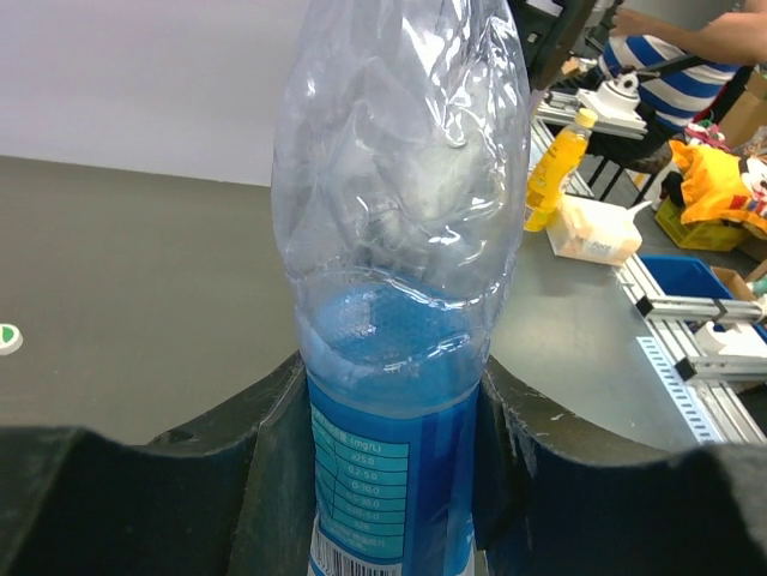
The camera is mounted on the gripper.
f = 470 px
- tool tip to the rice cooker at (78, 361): Can't see any rice cooker
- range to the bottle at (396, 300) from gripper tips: 0.062 m
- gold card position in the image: Not visible
